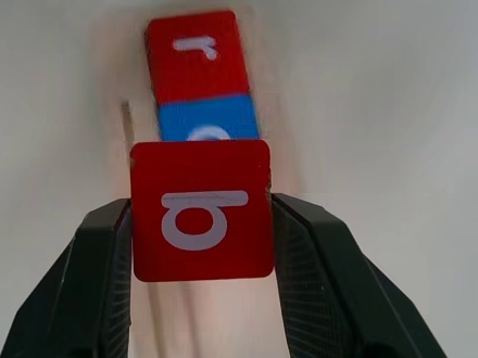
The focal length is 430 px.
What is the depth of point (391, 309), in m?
0.061
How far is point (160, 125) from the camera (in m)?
0.155
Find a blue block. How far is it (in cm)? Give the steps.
Location: (213, 118)
Endpoints: (159, 119), (254, 116)
Size in the image = √((254 − 159)² + (119 − 116)²) = 95 px
True size ≈ 3.4 cm
Depth = focal length × true size / size in the image = 430 × 3.4 / 95 = 15.4 cm
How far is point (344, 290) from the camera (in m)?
0.063
